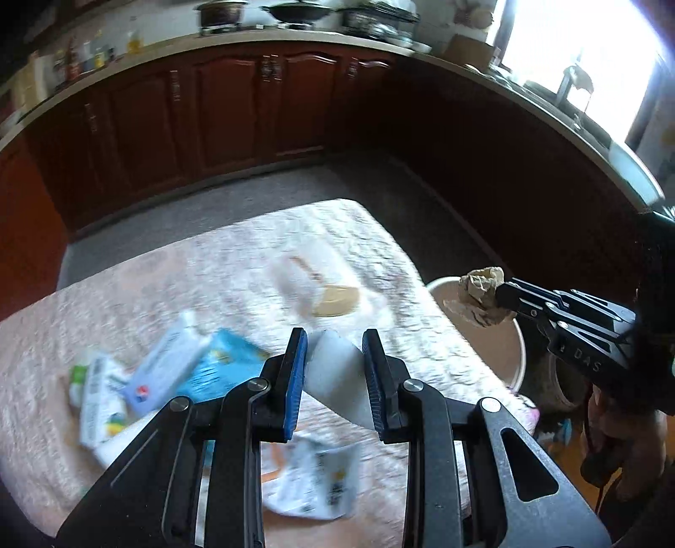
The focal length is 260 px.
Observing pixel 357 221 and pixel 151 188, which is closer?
pixel 357 221

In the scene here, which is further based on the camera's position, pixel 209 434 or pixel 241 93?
pixel 241 93

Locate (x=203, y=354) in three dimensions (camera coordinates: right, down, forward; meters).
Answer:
(-0.128, 0.078, 0.222)

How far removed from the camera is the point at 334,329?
11.34 inches

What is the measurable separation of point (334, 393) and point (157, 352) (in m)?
0.217

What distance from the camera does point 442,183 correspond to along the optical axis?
4.324ft

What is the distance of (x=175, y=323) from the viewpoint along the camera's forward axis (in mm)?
240

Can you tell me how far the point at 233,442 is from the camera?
2.06 inches

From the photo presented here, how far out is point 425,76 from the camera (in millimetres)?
1063

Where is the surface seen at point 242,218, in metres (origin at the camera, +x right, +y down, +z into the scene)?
(-0.424, -0.258, 1.119)

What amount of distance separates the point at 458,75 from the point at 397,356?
136.5cm

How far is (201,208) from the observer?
1118 millimetres

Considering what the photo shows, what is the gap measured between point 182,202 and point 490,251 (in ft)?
5.275

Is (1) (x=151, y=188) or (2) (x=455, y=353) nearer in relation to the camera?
(2) (x=455, y=353)

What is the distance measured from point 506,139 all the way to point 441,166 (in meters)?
0.448

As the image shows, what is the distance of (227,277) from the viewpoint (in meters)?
0.308

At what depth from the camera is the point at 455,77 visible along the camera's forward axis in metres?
0.913

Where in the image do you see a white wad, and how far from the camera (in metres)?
(338, 375), 0.113 metres
